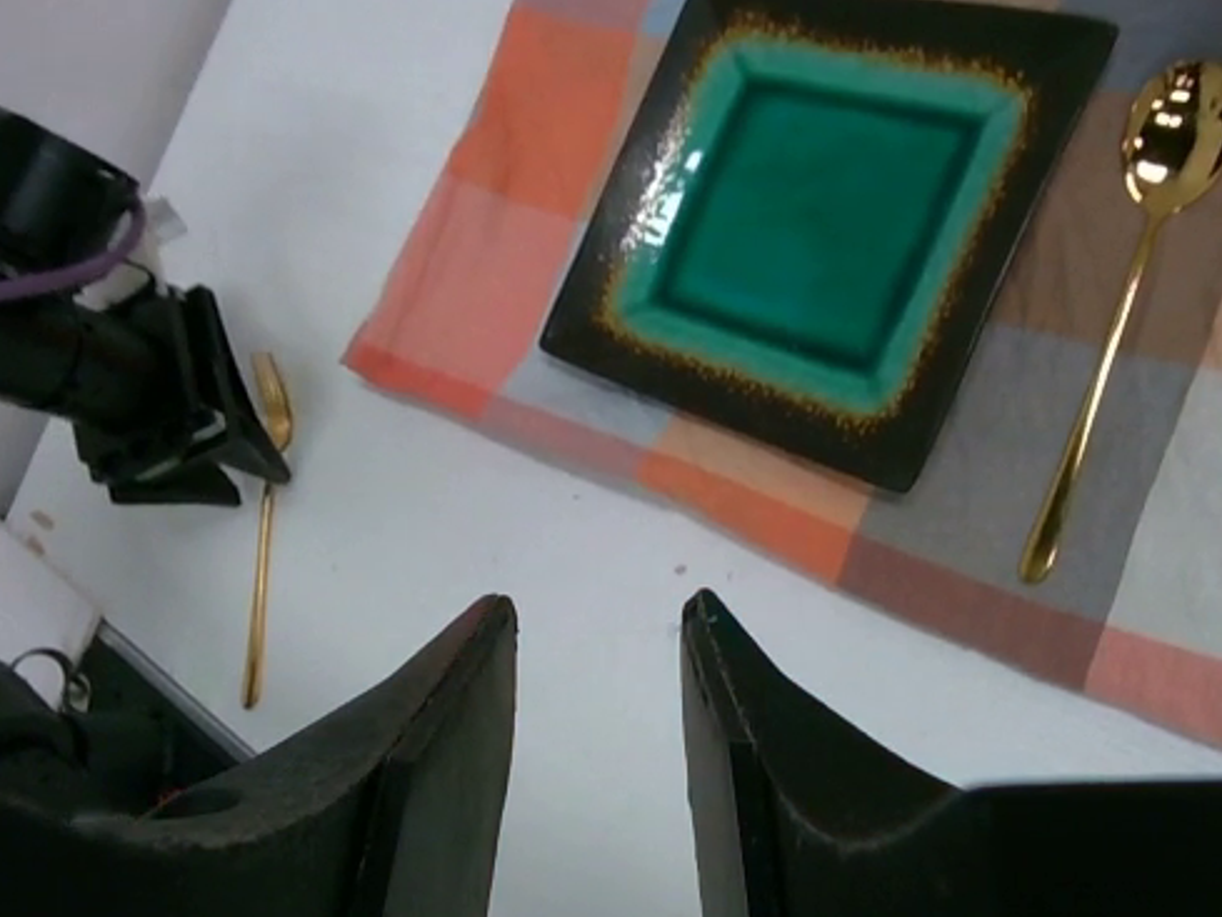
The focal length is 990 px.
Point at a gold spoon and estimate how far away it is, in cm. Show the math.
Pixel: (1180, 136)
Edge pixels: (1031, 580), (1204, 61)
Size in the image = sqrt((1204 - 1031)^2 + (580 - 61)^2) = 547 px
Physical size ≈ 20.6 cm
Depth = focal length * physical size / size in the image = 990 * 20.6 / 547 = 37.3 cm
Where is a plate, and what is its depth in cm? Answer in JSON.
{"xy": [823, 186], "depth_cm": 45.0}
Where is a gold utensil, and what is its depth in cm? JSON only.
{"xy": [268, 383], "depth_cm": 61.5}
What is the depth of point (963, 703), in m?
0.387
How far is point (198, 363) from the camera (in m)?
0.515
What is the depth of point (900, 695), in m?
0.400
